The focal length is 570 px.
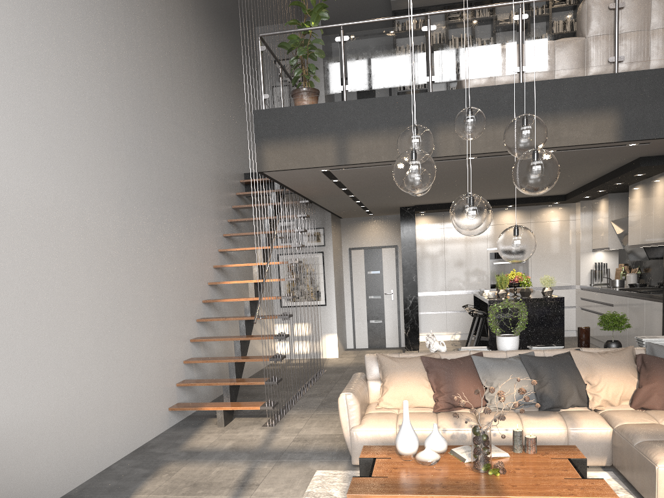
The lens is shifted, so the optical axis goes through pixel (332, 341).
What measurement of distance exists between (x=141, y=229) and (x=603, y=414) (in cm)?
462

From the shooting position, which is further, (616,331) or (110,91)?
(616,331)

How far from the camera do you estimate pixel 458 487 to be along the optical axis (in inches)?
128

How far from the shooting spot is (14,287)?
156 inches

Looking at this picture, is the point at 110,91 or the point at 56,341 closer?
the point at 56,341

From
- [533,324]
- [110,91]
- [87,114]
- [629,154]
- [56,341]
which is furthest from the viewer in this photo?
[533,324]

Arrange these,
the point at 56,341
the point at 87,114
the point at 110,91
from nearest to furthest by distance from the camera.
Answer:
the point at 56,341 → the point at 87,114 → the point at 110,91

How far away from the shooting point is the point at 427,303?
10.3 metres

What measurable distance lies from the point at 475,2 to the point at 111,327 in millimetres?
7793

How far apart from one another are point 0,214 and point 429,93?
3.82 metres

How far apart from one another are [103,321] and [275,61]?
3.06 m

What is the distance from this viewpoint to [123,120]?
18.0 ft

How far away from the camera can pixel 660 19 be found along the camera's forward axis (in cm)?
506

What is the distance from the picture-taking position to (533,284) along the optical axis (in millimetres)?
9966

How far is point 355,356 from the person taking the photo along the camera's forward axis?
1058cm

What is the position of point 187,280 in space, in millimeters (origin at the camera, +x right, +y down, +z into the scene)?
(-1742, -733, 6821)

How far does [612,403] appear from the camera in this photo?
466 centimetres

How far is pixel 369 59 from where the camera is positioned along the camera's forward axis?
549cm

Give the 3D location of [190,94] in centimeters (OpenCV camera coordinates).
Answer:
(-177, -309, 710)

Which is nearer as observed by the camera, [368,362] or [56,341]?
[56,341]

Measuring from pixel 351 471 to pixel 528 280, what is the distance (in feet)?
12.9

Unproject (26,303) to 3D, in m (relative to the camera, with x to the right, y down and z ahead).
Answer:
(-2.19, -0.27, 4.07)

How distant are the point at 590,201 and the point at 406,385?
630 cm
